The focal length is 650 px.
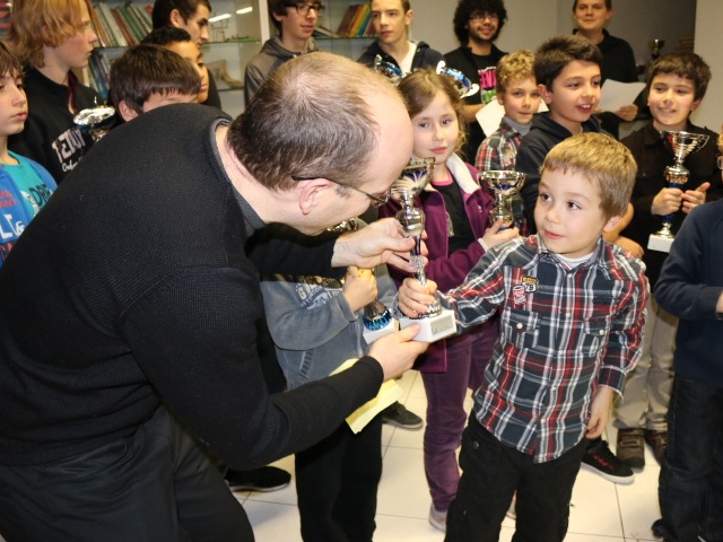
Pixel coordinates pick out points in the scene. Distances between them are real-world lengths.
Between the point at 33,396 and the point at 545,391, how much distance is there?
115 centimetres

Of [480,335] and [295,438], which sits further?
[480,335]

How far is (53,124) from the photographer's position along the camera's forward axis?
2.41 m

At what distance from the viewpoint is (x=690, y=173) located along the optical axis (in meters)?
2.44

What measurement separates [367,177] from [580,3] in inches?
127

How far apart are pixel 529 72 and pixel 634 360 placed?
1575 millimetres

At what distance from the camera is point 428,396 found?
2185mm

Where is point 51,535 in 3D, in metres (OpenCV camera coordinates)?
(-0.58, 0.49, 1.21)

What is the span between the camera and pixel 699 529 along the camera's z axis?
2.05 metres

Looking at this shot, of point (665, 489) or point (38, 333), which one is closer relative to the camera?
point (38, 333)

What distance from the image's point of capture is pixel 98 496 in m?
1.21

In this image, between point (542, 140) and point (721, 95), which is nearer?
point (542, 140)

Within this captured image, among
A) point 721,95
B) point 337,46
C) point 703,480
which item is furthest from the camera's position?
point 337,46

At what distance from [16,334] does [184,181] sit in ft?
1.33

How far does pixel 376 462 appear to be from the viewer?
5.84ft

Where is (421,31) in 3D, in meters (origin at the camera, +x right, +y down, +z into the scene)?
(0.48, -1.89, 5.10)

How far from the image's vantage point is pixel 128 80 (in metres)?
2.35

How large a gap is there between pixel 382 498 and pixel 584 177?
1439mm

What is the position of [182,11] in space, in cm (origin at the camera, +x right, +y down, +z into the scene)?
(-90, -130, 324)

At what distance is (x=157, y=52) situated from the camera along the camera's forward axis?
7.85ft

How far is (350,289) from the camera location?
163cm

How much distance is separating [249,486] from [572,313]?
149cm

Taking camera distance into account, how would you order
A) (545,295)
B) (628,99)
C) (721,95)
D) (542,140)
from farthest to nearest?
(721,95)
(628,99)
(542,140)
(545,295)
